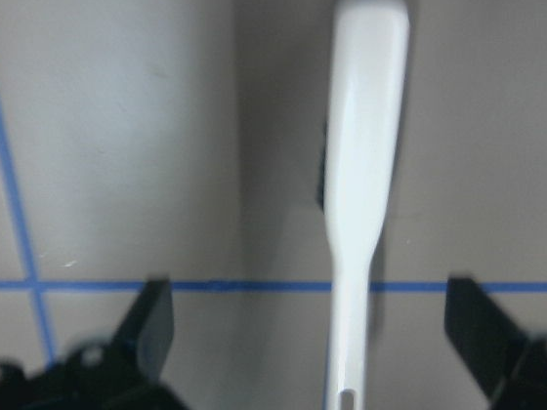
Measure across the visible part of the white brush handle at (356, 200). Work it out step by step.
True size ≈ 3.8 cm
Edges: (325, 198), (385, 203)
Apparent size = √((385 − 325)² + (203 − 198)²) = 60 px
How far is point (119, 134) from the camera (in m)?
0.30
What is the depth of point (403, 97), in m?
0.30
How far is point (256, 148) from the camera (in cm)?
31.0
